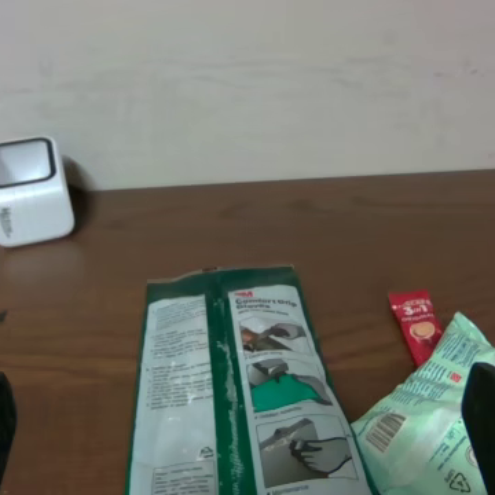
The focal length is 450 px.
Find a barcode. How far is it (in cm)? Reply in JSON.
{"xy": [389, 424], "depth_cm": 26.1}
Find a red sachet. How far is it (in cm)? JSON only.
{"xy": [410, 303], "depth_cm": 36.2}
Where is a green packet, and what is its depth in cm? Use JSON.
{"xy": [242, 432], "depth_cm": 25.8}
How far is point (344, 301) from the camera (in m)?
0.384
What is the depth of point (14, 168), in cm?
49.5
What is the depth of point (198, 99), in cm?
55.9
